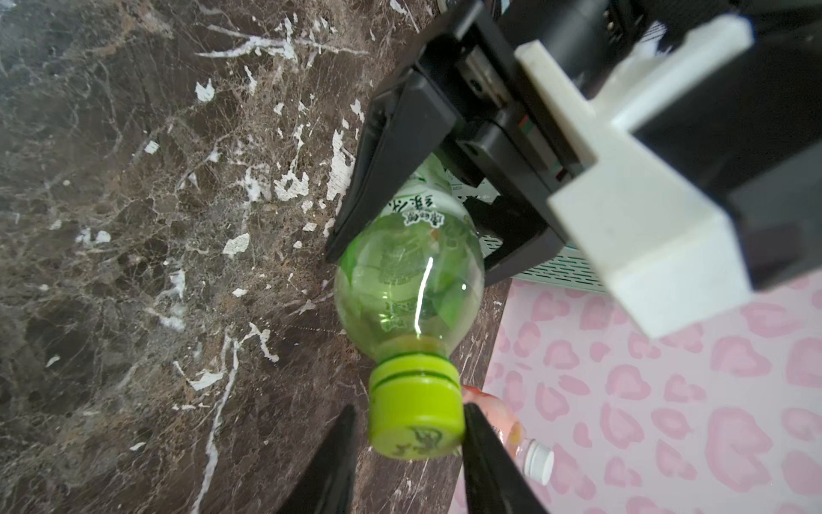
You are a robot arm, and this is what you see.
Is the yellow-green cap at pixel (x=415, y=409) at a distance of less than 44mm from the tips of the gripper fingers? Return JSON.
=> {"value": true}
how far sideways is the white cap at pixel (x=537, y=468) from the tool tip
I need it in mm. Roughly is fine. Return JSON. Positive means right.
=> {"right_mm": 119}
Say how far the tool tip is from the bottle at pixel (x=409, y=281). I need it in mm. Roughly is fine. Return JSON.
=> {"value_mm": 44}
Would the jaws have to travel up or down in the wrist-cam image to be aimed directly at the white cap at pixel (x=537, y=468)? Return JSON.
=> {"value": "down"}
